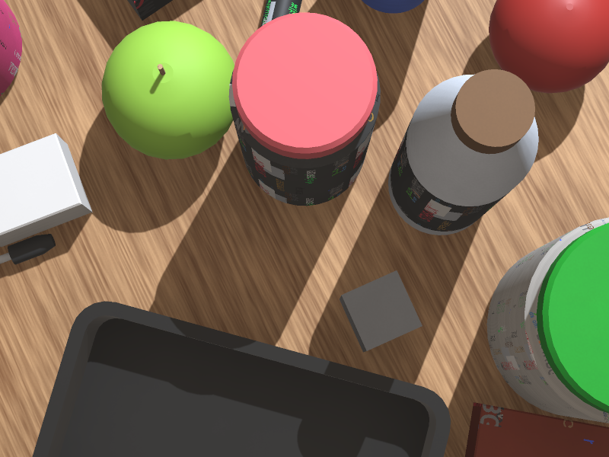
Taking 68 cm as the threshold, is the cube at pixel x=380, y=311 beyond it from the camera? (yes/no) no
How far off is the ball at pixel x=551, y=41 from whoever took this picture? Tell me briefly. Maybe 49.9 cm.
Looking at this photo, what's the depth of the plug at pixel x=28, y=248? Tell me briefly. Estimated at 53.4 cm.
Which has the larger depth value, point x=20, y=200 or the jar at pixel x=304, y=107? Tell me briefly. My answer is point x=20, y=200.
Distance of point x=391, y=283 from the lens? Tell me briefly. Looks like 51.2 cm.
